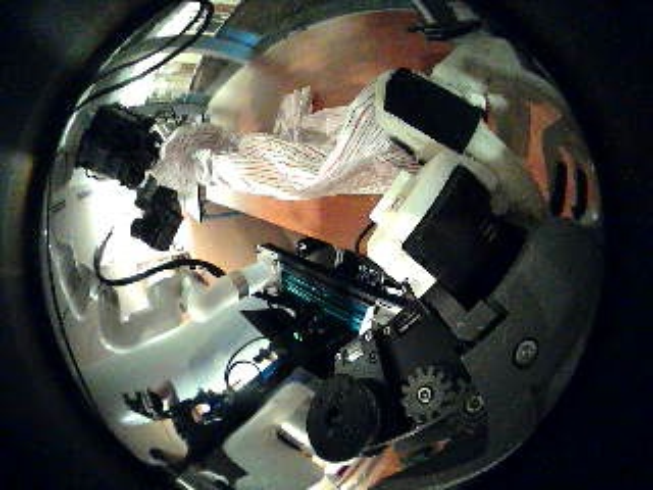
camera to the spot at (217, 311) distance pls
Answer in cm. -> It's about 37.3 cm away.
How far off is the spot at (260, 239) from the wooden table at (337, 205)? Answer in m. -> Roughly 1.699 m in a straight line.
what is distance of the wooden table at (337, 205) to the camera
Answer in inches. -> About 11.6 in.
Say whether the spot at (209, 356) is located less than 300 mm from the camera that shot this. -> no
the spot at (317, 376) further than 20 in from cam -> no
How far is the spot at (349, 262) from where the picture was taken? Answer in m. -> I'd estimate 0.764 m.
